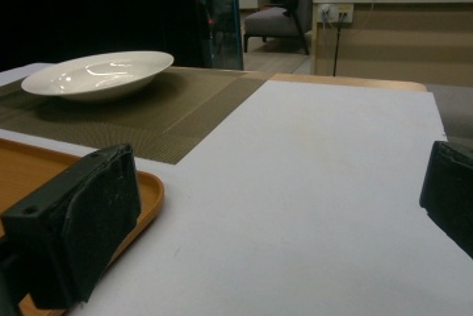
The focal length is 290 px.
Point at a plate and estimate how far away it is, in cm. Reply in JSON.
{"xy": [97, 71], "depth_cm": 49.3}
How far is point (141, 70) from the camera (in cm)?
48.7
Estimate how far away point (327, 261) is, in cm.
17.1
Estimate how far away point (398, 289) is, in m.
0.153
